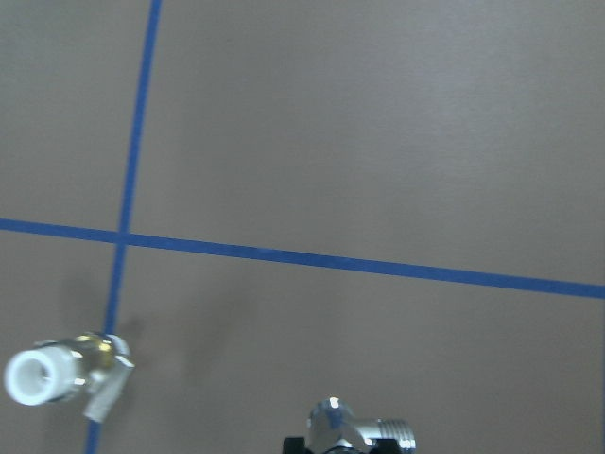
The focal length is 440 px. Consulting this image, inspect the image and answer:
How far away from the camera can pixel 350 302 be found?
35.5 centimetres

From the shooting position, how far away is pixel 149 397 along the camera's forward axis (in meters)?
0.364

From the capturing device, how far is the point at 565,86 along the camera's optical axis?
1.170 feet

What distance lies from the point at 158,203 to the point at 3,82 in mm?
204

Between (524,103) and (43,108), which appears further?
(43,108)

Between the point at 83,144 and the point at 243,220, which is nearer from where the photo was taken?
the point at 243,220

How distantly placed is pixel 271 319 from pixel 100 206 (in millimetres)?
185

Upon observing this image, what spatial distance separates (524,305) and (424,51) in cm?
22.5

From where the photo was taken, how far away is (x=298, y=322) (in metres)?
0.358

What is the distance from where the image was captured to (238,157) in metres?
0.382

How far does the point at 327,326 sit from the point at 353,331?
21mm

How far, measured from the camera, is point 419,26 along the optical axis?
0.377 meters

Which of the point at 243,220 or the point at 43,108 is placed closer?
the point at 243,220

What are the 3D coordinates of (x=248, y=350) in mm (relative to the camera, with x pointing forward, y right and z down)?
(360, -45, 103)

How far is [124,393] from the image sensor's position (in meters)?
0.367

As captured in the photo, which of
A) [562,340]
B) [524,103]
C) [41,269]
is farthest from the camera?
[41,269]

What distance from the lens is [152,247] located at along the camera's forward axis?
38.0 centimetres

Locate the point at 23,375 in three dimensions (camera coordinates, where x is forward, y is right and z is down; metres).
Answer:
(0.269, -0.173, 0.093)

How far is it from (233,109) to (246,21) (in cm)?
8.4

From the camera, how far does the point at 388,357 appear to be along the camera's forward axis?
34.6 centimetres

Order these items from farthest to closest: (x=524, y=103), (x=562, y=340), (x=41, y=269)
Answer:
(x=41, y=269)
(x=524, y=103)
(x=562, y=340)

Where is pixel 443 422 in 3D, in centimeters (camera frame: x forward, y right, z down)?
(33.5, 10.8, 15.1)

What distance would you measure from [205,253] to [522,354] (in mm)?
266
